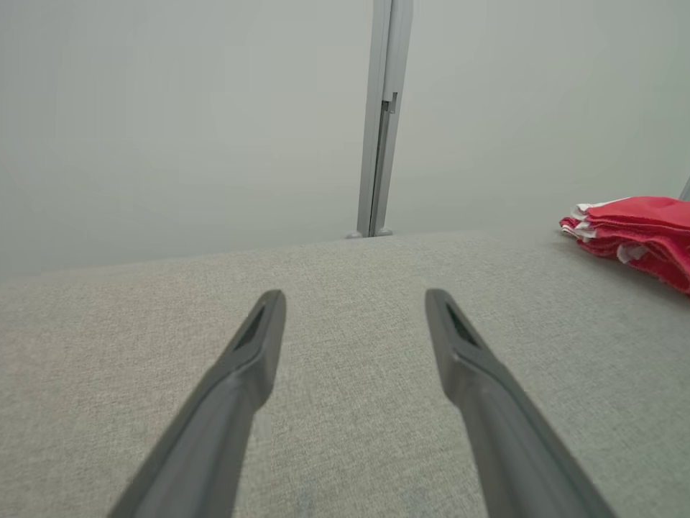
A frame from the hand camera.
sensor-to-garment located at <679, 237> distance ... 29.2 centimetres
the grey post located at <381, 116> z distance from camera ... 64.0 centimetres
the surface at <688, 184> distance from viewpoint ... 95.8 centimetres
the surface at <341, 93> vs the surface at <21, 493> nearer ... the surface at <21, 493>
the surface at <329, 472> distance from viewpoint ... 16.8 centimetres
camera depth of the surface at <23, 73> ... 44.9 centimetres
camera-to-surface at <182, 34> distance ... 48.2 centimetres
